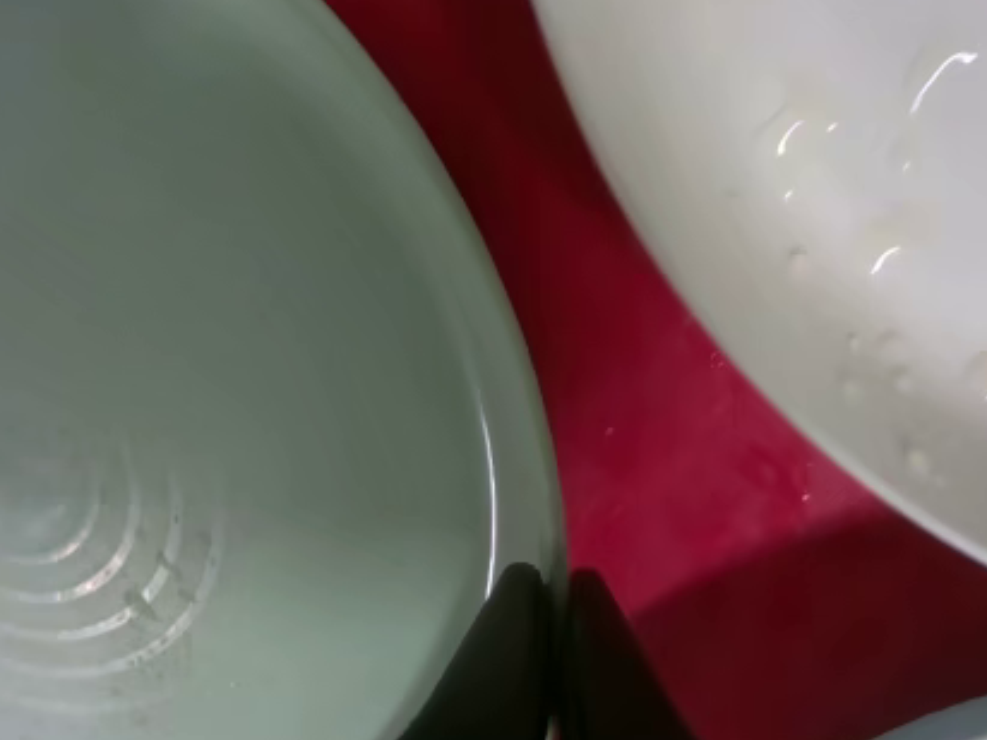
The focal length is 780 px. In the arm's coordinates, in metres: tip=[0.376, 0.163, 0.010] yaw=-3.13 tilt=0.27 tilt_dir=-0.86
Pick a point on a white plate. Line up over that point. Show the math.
White plate: pixel (949, 104)
Going straight down, the gripper lands at: (568, 541)
Error right in the image ~ 0.042 m
Error up in the image ~ 0.060 m
Image right, in the arm's axes = (cos(yaw), sin(yaw)) = (cos(-3.13), sin(-3.13)) = (-1.000, -0.012)
Image up, in the arm's axes = (-sin(yaw), cos(yaw)) = (0.012, -1.000)
Move = error right * image right + error up * image up = 0.042 * (-1.000, -0.012) + 0.060 * (0.012, -1.000) = (-0.041, -0.061) m
Target = tip + move = (0.376, 0.163) + (-0.041, -0.061) = (0.335, 0.102) m
Length of the move = sqrt((-0.041)**2 + (-0.061)**2) = 0.073 m
Already lined up (within 0.02 m)? 0.073 >= 0.02, so no
